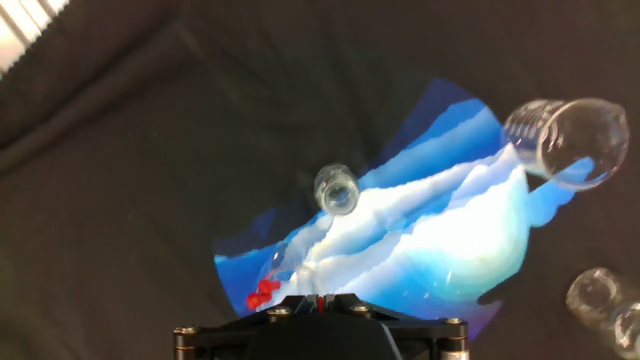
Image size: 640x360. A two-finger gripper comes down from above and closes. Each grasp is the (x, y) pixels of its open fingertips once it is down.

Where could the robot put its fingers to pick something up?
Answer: [[306, 199], [366, 181]]

